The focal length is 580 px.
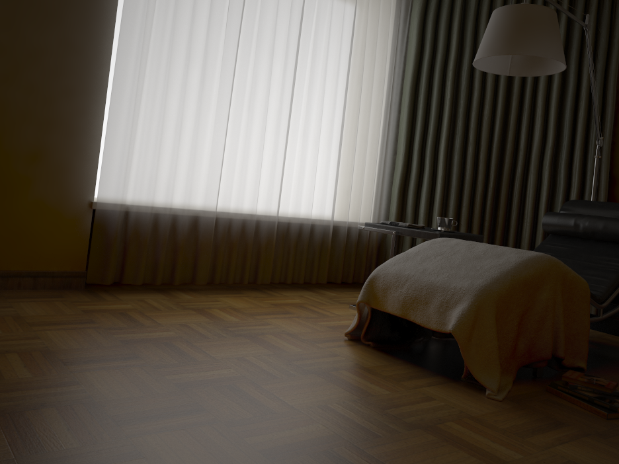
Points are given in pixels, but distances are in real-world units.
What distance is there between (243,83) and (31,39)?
1190 millimetres

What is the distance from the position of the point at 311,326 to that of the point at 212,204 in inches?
40.5

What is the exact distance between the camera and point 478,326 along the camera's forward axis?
2213 mm

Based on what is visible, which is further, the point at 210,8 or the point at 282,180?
the point at 282,180

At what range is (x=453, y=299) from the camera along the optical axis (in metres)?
2.29

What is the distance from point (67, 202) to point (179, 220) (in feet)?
2.01

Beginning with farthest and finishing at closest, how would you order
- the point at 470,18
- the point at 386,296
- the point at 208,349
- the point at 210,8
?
the point at 470,18
the point at 210,8
the point at 386,296
the point at 208,349

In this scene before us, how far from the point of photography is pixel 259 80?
363 cm

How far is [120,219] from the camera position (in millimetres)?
3206

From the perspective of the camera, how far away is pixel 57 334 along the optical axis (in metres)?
2.34

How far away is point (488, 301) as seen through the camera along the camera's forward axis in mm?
2225

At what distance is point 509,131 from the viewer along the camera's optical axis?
4.23 m

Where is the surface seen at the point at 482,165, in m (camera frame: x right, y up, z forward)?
(1.27, 0.49, 4.24)

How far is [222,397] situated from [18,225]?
1747mm

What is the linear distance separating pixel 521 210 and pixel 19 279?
11.0 ft

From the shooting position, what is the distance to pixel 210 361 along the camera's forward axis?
7.24 ft

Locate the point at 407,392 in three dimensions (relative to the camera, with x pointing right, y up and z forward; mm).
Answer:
(342, -560, 2097)

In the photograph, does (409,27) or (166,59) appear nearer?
(166,59)

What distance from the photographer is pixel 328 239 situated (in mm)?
4088

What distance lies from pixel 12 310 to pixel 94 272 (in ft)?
1.96

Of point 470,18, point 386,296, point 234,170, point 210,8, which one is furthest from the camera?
point 470,18

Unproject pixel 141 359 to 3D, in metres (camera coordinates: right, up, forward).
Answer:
(-0.60, -0.45, 2.14)

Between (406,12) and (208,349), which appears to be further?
(406,12)
